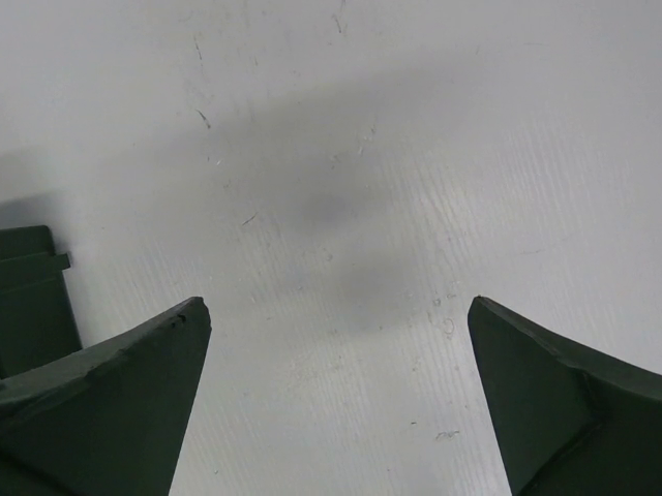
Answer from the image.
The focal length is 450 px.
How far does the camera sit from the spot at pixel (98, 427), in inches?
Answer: 3.3 inches
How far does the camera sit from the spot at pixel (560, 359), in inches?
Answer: 3.5 inches
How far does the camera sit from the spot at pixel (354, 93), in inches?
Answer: 10.8 inches
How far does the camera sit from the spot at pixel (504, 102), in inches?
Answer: 10.7 inches
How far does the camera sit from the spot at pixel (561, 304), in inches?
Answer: 11.2 inches
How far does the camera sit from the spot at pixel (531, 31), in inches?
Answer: 10.5 inches
